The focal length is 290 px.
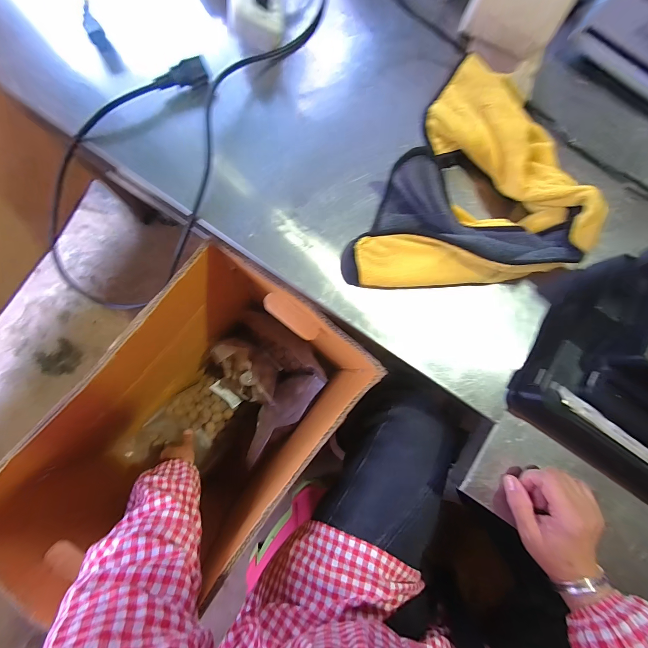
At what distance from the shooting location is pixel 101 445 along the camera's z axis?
0.517 m

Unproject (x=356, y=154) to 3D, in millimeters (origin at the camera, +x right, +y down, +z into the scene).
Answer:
(41, -214, 370)

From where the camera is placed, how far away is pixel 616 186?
1.299 ft

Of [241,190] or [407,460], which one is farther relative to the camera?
[407,460]

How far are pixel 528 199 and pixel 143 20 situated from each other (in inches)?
21.41

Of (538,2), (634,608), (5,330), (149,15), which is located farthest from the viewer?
(5,330)

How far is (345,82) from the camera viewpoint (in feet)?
1.297

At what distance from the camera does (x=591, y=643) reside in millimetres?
257

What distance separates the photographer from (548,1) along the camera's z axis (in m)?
0.334

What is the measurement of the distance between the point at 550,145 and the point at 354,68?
0.268 metres

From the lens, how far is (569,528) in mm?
279

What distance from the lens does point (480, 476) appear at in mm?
328

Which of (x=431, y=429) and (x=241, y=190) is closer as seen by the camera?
(x=241, y=190)

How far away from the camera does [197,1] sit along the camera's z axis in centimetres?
40.4

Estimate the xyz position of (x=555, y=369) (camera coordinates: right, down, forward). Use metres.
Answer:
(0.250, 0.049, 0.316)

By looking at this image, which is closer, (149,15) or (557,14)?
(557,14)

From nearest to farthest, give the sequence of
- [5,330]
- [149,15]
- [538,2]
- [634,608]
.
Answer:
[634,608]
[538,2]
[149,15]
[5,330]

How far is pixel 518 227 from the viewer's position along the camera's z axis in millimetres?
326

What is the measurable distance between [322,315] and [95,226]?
2.908ft

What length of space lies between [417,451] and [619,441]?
0.206m

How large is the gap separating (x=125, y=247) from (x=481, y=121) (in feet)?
3.019

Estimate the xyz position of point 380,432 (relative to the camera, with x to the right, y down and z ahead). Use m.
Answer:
(0.077, 0.148, 0.397)

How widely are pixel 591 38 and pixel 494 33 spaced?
0.496 feet
